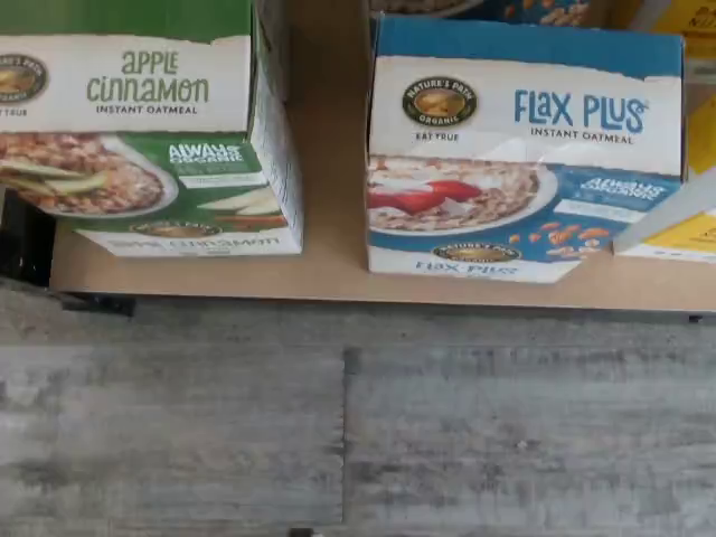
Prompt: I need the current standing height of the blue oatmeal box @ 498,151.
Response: 20.6 centimetres

